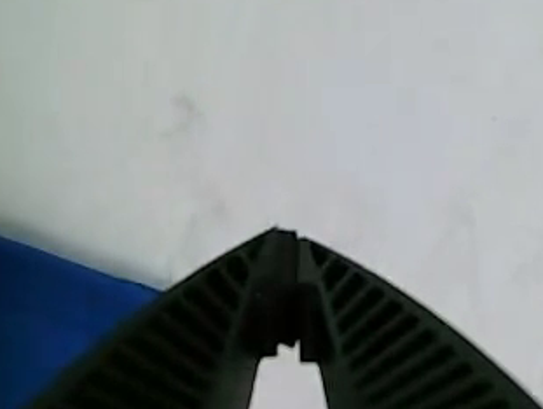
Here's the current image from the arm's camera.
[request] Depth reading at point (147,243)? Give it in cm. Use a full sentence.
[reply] Point (147,243) sits 23.1 cm from the camera.
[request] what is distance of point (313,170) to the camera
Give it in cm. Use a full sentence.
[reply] Relative to the camera, point (313,170) sits at a depth of 22.2 cm.
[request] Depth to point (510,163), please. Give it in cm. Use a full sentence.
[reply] Point (510,163) sits 21.7 cm from the camera.
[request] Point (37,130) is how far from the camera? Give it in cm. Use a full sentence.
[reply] Looking through the camera, point (37,130) is about 22.3 cm away.
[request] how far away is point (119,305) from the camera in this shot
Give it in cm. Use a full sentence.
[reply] In this image, the depth of point (119,305) is roughly 22.9 cm.
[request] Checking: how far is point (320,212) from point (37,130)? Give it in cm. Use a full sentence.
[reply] The Euclidean distance from point (320,212) to point (37,130) measures 8.1 cm.
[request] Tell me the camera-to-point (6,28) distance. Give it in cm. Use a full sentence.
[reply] From the viewpoint of this photo, point (6,28) is 21.4 cm away.
